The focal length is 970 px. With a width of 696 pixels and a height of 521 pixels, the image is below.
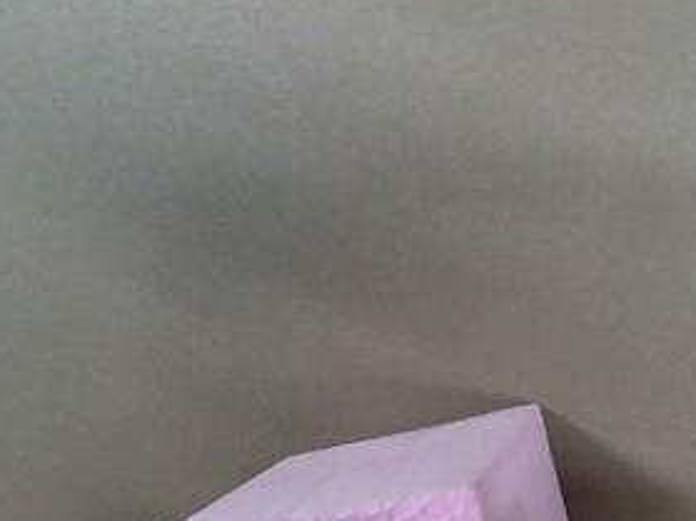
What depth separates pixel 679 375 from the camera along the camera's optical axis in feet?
0.63

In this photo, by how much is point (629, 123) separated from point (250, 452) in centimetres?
11.2

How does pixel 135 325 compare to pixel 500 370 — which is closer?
pixel 500 370

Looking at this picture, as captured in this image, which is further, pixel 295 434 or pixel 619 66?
pixel 295 434

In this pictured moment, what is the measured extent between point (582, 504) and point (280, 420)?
7.0cm

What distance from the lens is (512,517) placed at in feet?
0.54

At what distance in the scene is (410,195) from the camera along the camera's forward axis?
0.21 metres

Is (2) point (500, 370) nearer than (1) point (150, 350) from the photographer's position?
Yes

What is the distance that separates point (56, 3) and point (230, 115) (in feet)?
0.17

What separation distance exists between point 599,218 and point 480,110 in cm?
3.4

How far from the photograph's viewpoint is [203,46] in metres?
0.22

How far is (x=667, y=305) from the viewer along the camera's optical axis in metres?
0.19

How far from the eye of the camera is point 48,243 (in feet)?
0.79

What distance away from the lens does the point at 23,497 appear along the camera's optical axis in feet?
0.81

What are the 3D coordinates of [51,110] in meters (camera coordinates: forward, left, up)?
(0.238, 0.068, 0.035)

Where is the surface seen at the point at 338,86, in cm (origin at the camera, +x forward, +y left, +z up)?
(21.4, 0.2, 3.8)

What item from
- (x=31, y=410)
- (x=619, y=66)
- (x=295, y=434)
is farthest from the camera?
(x=31, y=410)

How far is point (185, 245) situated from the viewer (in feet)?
0.75

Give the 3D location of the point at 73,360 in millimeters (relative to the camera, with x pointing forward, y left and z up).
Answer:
(240, 64, -24)

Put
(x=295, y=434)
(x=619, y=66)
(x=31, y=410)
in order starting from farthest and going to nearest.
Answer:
(x=31, y=410) → (x=295, y=434) → (x=619, y=66)

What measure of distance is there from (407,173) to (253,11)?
5.0cm

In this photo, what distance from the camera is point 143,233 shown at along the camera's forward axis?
232 mm
